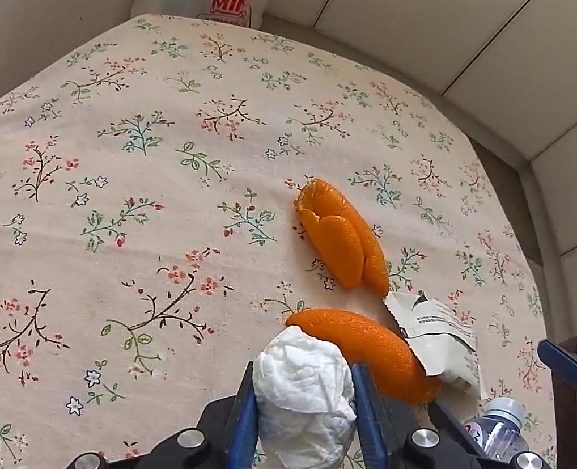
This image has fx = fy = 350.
[INFO] lens-to-tissue wad at pixel (304, 412) distance: 9cm.
[INFO] depth to the spot at (531, 100): 79cm.
[INFO] farther one between the cloth at pixel (89, 253) and the bin at pixel (567, 430): The bin.
[INFO] sensor-to-spot at (50, 94) distance: 23cm.
[INFO] measured depth of the spot at (324, 297): 22cm.
[INFO] the spot at (202, 148) camera distance: 25cm.
